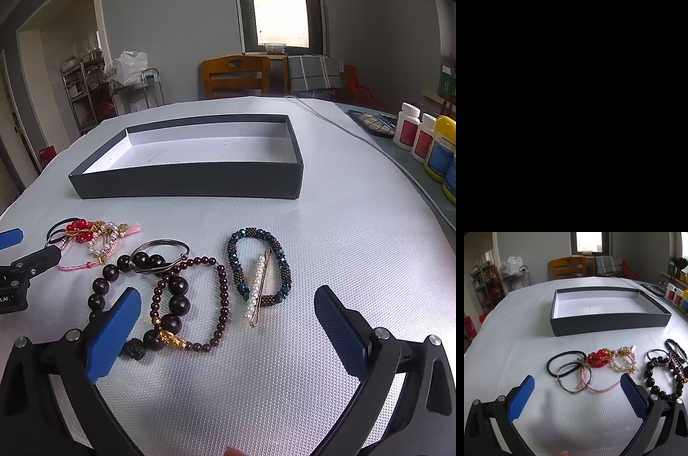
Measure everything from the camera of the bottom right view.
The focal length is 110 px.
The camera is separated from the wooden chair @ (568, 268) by 101.9 centimeters.
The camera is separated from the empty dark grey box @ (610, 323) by 19.1 centimeters.
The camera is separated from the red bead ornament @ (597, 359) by 13.8 centimeters.
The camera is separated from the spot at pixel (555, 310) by 23.0 centimeters.
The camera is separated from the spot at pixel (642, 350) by 16.6 centimeters.
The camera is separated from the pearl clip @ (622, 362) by 15.1 centimeters.
